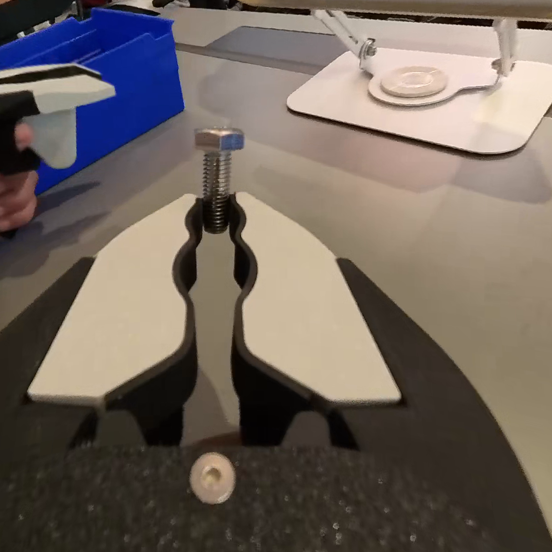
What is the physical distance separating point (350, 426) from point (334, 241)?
0.720ft

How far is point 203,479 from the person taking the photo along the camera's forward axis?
55 mm

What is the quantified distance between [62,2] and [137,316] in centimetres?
86.8

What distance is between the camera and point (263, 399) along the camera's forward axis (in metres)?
0.076

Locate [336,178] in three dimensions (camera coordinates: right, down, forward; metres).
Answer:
(0.049, -0.086, 0.319)

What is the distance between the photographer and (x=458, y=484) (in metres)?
0.062

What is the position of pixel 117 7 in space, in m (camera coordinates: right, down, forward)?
(-0.527, -0.897, 1.041)

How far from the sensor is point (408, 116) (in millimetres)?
357

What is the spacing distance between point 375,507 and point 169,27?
449mm

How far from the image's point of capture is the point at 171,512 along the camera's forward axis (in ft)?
0.161

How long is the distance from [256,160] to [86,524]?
1.090 feet

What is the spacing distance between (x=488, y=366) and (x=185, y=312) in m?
0.191

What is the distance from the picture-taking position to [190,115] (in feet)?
1.363

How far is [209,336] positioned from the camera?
9.37 inches

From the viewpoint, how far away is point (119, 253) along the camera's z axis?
9.0 cm

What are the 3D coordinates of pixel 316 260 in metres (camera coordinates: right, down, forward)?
(0.009, -0.005, 0.097)

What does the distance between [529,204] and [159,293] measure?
28.7 cm

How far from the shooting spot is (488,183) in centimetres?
29.8
